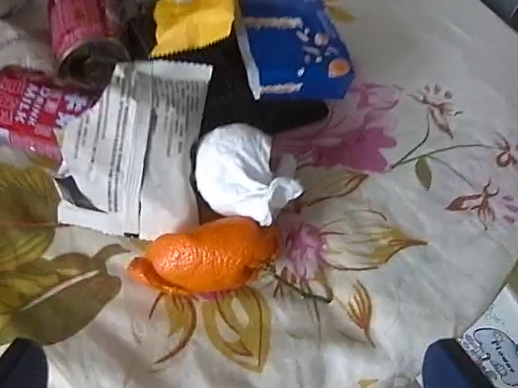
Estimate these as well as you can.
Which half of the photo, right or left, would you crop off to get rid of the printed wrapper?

left

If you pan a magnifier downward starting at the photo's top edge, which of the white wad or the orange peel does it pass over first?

the white wad

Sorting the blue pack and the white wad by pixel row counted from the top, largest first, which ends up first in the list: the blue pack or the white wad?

the white wad

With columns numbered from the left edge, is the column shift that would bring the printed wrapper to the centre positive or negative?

positive

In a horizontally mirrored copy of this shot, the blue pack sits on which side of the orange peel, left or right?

left

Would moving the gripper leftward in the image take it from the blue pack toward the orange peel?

yes

